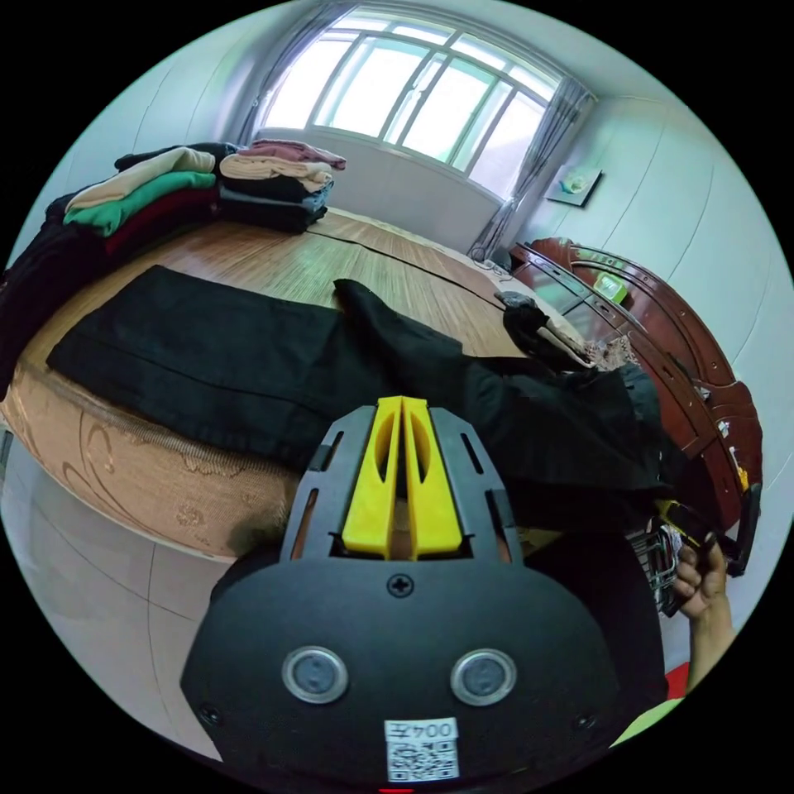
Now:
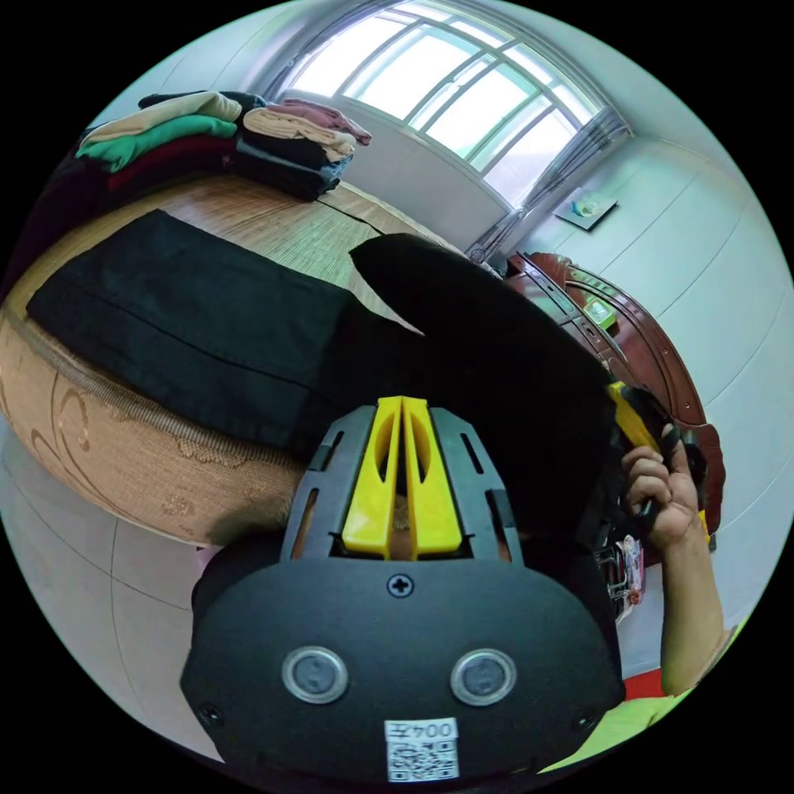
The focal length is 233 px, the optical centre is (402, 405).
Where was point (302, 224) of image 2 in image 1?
[293, 256]
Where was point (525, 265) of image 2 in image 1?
[528, 254]
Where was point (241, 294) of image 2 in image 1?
[236, 329]
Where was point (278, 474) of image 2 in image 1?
[269, 481]
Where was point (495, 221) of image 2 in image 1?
[490, 216]
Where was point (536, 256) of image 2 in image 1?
[537, 244]
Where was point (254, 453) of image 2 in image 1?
[247, 463]
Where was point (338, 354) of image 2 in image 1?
[326, 368]
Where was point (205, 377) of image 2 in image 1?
[205, 402]
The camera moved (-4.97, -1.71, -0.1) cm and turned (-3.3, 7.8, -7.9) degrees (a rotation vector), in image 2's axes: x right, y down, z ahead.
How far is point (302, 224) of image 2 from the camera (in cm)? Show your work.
In image 1: (293, 256)
Lens distortion: too large to triangulate
Depth by eye ~ 44.2 cm
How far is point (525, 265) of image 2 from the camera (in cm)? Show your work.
In image 1: (528, 254)
Lens distortion: too large to triangulate
Depth by eye ~ 199.2 cm
